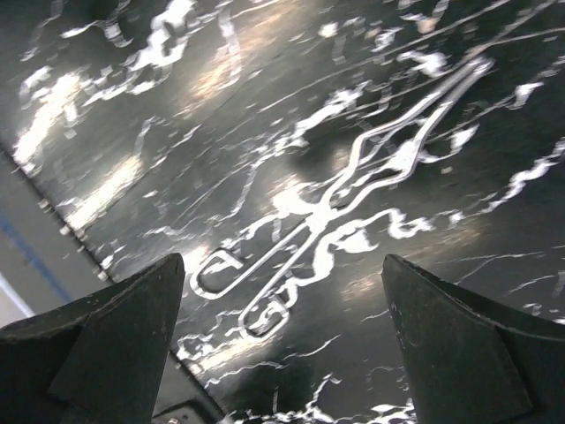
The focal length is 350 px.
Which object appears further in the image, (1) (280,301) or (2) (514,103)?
(1) (280,301)

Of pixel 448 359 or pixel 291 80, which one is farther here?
pixel 291 80

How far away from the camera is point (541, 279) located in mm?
195

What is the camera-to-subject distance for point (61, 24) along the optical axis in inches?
9.01

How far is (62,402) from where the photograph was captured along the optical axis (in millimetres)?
68

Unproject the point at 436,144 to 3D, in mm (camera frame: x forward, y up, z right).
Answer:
(187, 39, 82)

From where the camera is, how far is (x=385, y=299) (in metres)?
0.228

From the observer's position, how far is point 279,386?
287mm

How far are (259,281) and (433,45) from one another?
18.3cm

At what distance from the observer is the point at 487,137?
0.584ft

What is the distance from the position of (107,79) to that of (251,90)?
0.106 metres

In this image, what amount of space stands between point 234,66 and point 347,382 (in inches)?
9.31

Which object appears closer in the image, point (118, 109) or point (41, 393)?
point (41, 393)

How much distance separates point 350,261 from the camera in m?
0.226

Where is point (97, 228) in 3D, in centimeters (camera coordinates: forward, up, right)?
(28.5, -1.0, -15.7)

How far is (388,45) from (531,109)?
0.077 metres

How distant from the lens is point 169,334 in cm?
12.9

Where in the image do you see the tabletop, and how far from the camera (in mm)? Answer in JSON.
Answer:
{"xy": [132, 79], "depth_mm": 228}
